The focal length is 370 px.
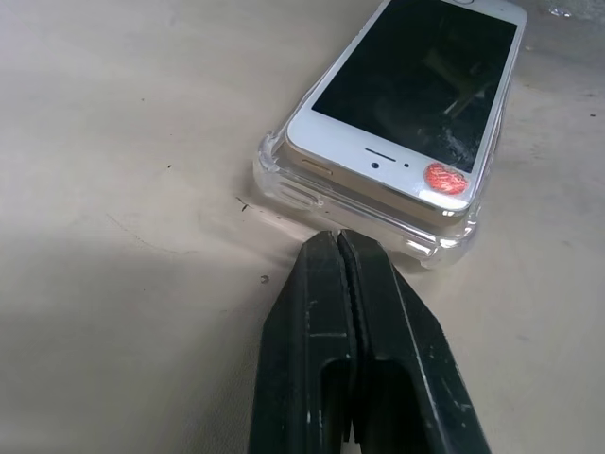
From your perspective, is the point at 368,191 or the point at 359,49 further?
the point at 359,49

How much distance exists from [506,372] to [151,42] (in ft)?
0.517

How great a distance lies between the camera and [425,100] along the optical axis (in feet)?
0.394

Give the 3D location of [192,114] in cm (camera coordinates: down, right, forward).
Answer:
(-3.7, -3.6, 12.3)

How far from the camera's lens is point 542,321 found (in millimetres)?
93

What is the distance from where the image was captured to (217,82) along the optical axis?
0.131 meters

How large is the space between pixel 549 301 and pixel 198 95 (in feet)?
0.403

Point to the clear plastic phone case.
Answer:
[284,179]

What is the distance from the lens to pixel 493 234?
10.7 cm

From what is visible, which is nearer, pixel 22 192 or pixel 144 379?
pixel 144 379

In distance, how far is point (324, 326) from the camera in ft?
0.201

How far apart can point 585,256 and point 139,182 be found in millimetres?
130

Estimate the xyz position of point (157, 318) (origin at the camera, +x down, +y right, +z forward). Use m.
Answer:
(0.021, -0.034, 0.087)

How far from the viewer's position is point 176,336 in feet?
0.279

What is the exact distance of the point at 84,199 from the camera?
0.103 meters

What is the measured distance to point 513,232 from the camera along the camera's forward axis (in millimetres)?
108

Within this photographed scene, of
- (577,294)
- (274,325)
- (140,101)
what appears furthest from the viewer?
(140,101)

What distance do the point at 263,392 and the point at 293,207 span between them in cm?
6.2
